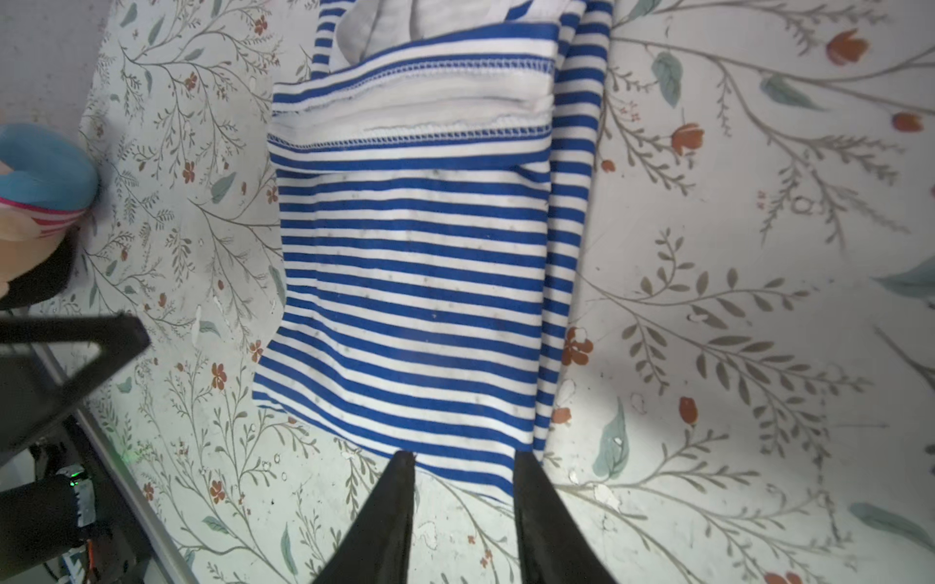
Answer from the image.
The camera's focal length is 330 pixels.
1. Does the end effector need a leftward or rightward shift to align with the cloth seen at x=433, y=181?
left
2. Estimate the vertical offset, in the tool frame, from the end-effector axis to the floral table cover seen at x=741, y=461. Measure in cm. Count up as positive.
-2.2
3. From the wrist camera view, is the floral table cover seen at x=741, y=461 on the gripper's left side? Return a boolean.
false
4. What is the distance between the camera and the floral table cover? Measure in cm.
12.1
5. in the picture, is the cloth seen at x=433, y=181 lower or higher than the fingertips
higher
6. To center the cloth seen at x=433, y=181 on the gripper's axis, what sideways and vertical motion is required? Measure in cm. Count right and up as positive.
(-1.2, 6.0)
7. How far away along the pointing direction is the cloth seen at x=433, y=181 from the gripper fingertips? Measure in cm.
9.2
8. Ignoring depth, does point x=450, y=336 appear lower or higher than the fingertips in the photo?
higher
